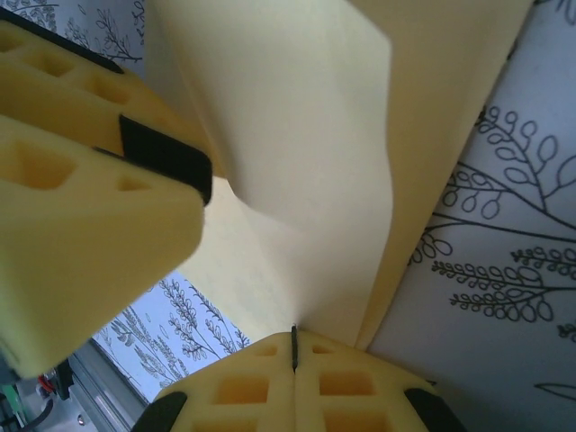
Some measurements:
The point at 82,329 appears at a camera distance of 6.2 cm.
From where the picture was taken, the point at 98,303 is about 6.3 cm away.
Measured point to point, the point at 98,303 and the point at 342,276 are 4.8 cm apart.
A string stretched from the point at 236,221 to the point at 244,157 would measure 2.0 cm.
